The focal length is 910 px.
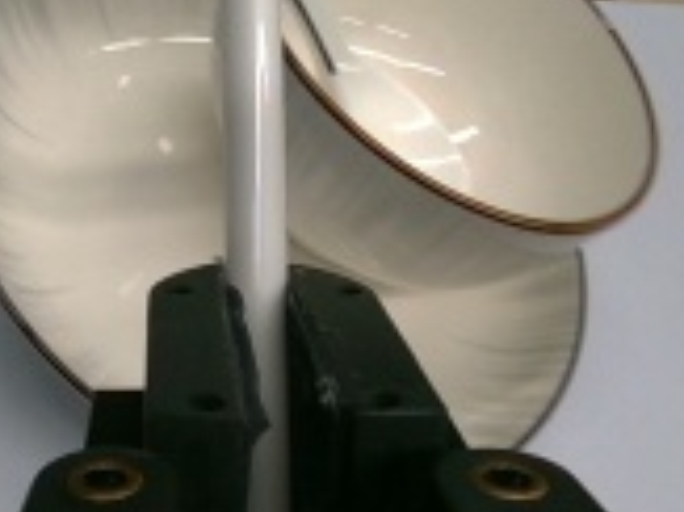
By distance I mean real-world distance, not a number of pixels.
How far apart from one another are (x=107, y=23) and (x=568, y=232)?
0.142 meters

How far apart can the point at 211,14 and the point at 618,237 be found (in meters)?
0.162

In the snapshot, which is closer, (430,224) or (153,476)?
(153,476)

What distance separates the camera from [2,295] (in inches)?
7.06

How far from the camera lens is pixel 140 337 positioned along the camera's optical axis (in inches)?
8.62

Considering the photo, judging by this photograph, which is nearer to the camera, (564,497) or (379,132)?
(564,497)

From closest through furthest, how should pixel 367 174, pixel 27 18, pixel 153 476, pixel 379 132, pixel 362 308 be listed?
pixel 153 476 < pixel 362 308 < pixel 367 174 < pixel 27 18 < pixel 379 132

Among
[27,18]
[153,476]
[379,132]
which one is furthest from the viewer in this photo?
[379,132]

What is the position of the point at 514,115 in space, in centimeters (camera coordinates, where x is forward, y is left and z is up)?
(26.9, -4.6, 3.8)

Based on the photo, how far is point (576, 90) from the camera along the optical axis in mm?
264

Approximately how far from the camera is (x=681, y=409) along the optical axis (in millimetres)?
311

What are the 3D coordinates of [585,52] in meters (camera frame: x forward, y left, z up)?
(0.266, -0.064, 0.054)

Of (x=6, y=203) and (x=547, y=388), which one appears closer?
(x=6, y=203)

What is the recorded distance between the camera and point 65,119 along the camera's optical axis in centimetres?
24.2

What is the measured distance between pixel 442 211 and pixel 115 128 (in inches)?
3.96

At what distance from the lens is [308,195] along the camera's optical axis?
211 mm

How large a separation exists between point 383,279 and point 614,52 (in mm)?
93

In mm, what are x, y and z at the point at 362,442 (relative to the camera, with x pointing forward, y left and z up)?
(77, -2, -16)

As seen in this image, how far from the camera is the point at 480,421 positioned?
0.238m

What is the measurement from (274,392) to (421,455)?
0.024m

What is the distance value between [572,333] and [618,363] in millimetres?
58

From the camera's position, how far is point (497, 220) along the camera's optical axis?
0.660 feet

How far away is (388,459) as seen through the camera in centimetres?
7.7
